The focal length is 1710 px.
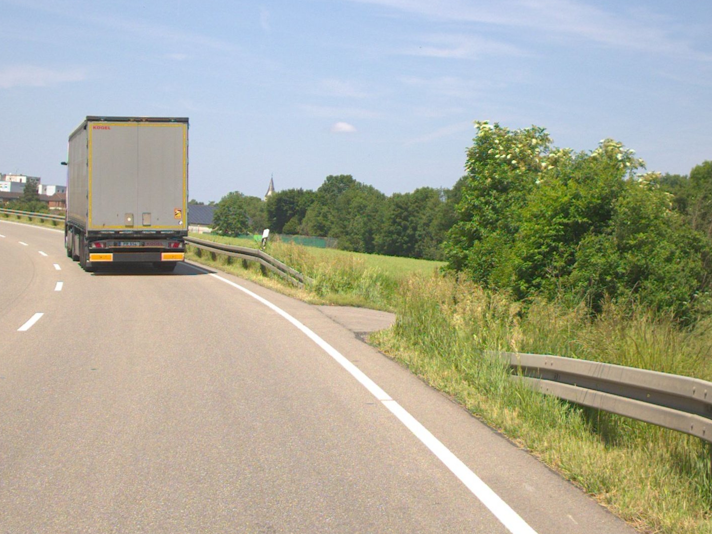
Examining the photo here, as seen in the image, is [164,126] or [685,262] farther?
[164,126]

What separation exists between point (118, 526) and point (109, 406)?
5499 mm

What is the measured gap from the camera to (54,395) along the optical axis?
1484cm

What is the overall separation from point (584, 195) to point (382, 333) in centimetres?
929

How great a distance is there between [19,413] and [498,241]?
21.7 metres

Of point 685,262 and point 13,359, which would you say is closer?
point 13,359

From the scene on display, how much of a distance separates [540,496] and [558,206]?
21.9 meters

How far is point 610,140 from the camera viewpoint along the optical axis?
36114 mm

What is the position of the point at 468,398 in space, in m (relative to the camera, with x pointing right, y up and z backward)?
(0.96, -1.12, -14.70)

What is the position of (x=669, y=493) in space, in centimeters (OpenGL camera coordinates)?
(170, -122, -932)

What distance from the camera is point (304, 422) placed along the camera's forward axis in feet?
42.4

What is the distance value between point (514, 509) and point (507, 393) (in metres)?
4.87

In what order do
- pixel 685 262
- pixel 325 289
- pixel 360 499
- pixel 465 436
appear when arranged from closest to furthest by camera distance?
pixel 360 499 → pixel 465 436 → pixel 685 262 → pixel 325 289

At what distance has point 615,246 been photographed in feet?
98.5

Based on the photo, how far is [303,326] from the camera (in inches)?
937

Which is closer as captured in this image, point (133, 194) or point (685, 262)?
point (685, 262)

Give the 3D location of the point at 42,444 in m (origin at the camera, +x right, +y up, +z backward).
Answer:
(-2.14, -1.21, -11.64)

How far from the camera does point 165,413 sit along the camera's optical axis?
13.6 m

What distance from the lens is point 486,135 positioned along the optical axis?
36133mm

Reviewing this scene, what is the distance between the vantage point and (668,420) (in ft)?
32.6

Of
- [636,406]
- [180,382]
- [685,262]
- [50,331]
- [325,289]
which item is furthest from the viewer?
[325,289]

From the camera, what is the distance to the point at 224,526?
865cm

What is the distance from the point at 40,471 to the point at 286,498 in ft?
5.45
